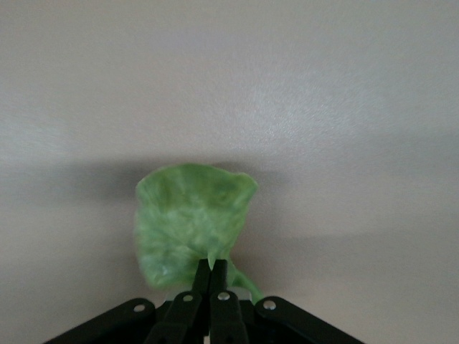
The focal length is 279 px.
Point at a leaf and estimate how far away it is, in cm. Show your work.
Position in the image: (190, 214)
Opposite edges: (135, 236), (240, 231)
Apparent size = √((240 − 135)² + (236 − 231)²) = 105 px
True size ≈ 6.3 cm
Distance = focal length × true size ÷ apparent size = 279 × 6.3 ÷ 105 = 16.7 cm
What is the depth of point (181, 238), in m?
0.153
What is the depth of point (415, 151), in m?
0.180
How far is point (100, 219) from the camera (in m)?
0.184
